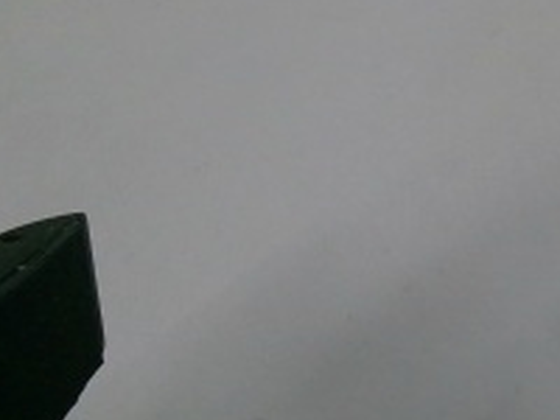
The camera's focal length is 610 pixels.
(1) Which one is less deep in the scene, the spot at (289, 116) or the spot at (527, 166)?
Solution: spot at (527, 166)
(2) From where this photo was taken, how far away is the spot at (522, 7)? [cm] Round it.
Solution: 20
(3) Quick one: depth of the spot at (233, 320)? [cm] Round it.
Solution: 17
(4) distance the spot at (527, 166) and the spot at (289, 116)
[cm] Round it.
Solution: 8
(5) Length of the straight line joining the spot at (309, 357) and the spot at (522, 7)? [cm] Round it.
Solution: 14
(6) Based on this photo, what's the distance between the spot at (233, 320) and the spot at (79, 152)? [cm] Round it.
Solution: 9
